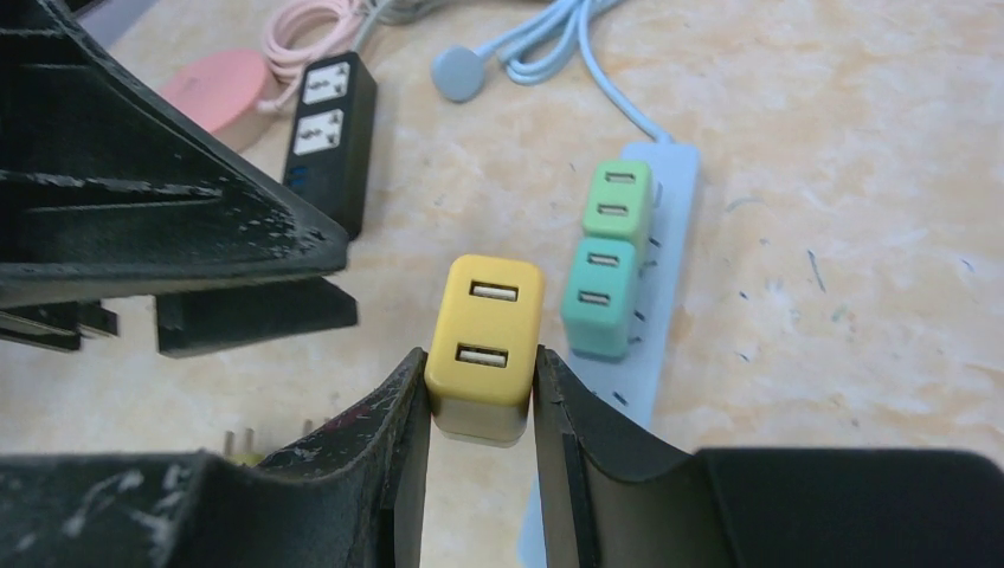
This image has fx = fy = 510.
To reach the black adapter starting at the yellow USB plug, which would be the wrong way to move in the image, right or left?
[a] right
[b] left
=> a
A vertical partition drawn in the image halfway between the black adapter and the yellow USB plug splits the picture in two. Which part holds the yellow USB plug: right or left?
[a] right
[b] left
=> a
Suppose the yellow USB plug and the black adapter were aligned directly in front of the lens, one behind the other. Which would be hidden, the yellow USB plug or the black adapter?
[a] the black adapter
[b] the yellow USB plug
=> a
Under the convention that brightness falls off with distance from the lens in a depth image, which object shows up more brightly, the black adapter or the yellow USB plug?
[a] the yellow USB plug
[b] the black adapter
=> a
